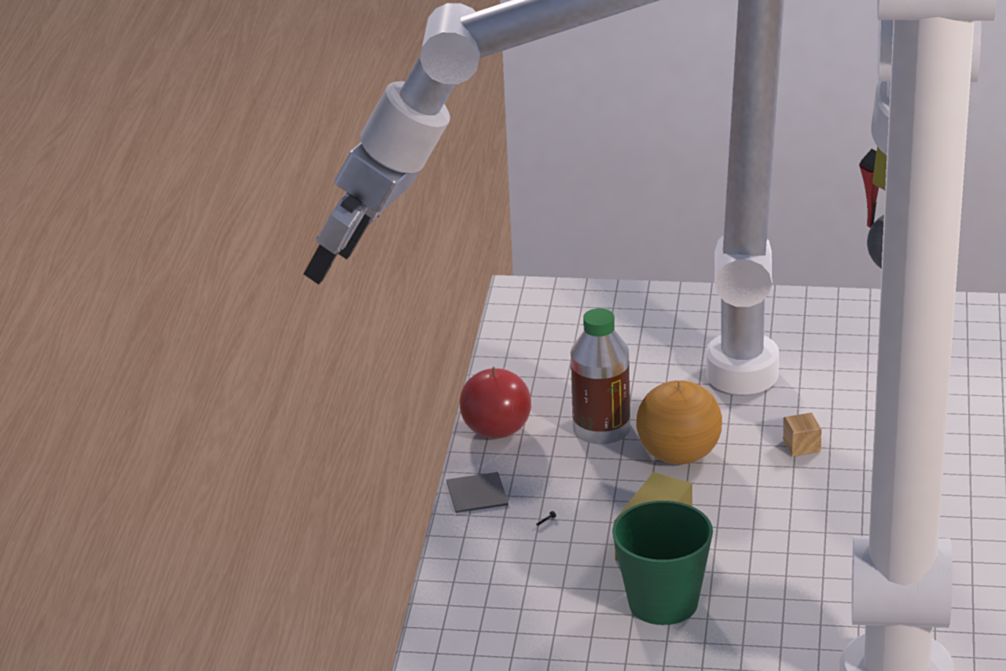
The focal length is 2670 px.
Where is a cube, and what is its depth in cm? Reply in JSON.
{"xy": [802, 434], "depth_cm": 256.0}
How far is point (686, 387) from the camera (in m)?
2.54
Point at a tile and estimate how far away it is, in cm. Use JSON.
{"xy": [477, 492], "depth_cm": 254.2}
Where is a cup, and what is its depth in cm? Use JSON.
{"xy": [662, 559], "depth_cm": 240.9}
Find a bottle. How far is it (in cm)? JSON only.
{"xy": [600, 380], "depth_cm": 256.1}
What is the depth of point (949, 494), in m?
2.51
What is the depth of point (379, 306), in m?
4.37
